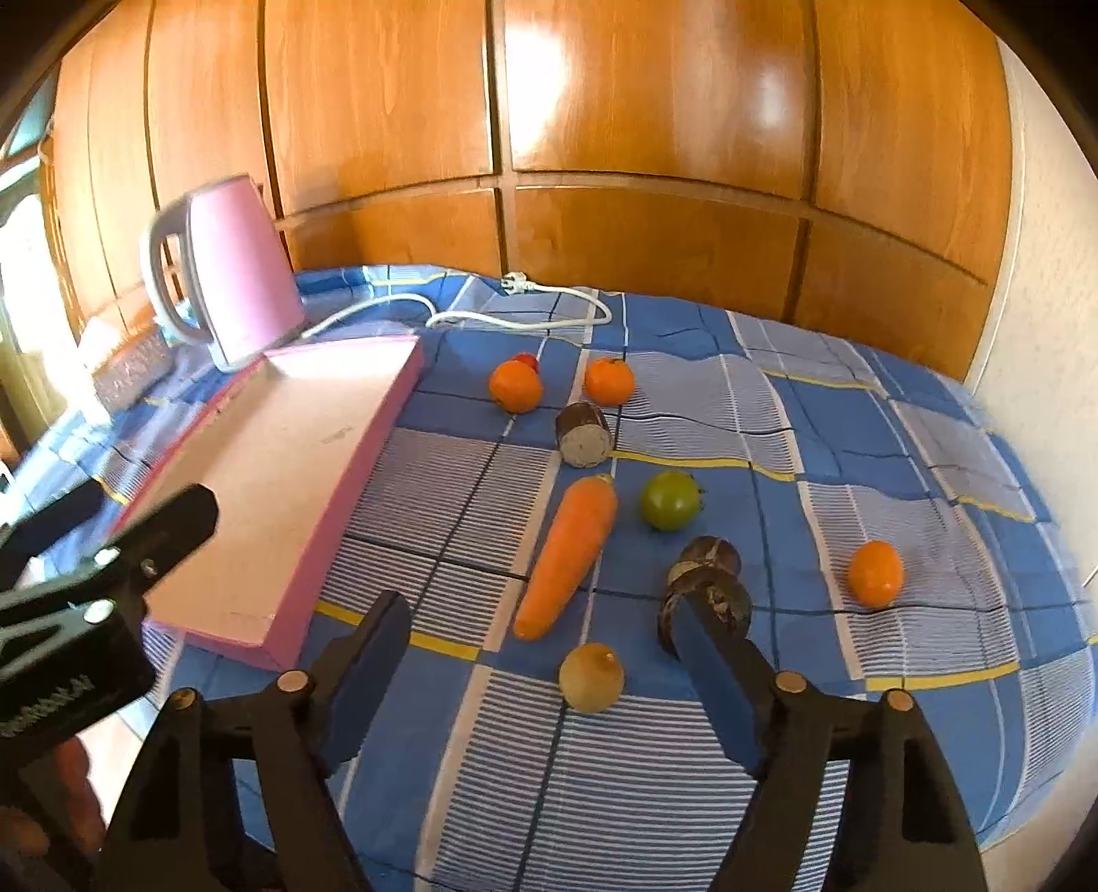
the green fruit near (672,497) physical width (millimeters) ... 32
the carrot width estimate (millimeters) ... 24
dist the green fruit near (672,497) to the small yellow fruit near (592,676) (millimeters) ... 103
